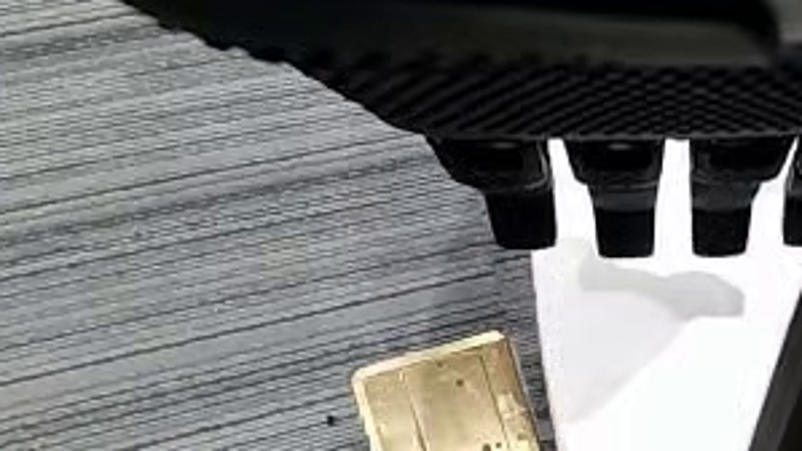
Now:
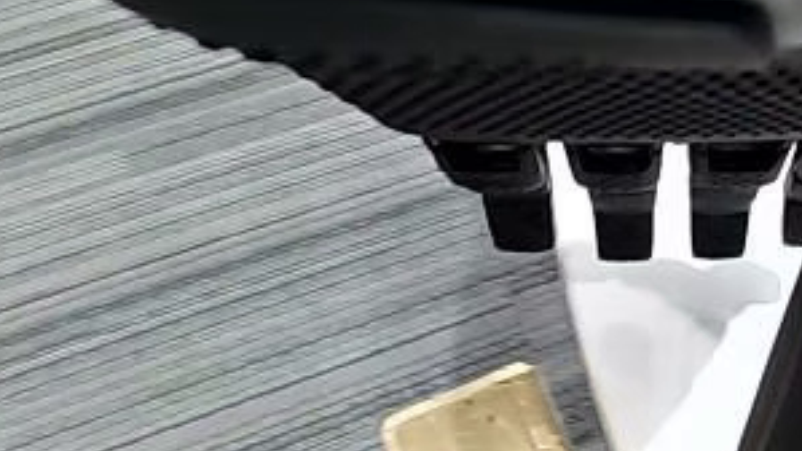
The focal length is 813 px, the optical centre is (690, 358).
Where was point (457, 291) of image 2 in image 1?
[441, 252]
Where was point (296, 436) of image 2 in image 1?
[266, 375]
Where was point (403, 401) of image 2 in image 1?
[376, 354]
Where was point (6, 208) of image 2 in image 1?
[2, 112]
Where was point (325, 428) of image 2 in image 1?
[297, 371]
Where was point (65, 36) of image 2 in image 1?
out of view
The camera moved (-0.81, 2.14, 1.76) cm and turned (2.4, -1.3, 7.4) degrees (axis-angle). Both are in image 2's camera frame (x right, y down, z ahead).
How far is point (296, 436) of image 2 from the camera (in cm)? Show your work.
In image 1: (266, 375)
Lens distortion: small
With the camera's turn undone = (266, 375) rotated by (-2.4, 1.3, -7.4) degrees = (296, 462)
Disparity in y = 462 - 436 = 26 px
Pixels from centre = 462 - 358 = 104 px
Depth = (focal length * move down - pixels from centre * move ahead) / disparity = (813 * 2.14 - 104 * 1.76) / 26 = (1739.82 - 183.04) / 26 = 1556.78 / 26 = 59.9 cm
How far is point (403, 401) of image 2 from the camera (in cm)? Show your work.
In image 1: (376, 354)
Lens distortion: small
With the camera's turn undone = (376, 354) rotated by (-2.4, 1.3, -7.4) degrees = (401, 427)
Disparity in y = 427 - 401 = 26 px
Pixels from centre = 427 - 358 = 69 px
Depth = (focal length * move down - pixels from centre * move ahead) / disparity = (813 * 2.14 - 69 * 1.76) / 26 = (1739.82 - 121.44) / 26 = 1618.38 / 26 = 62.2 cm
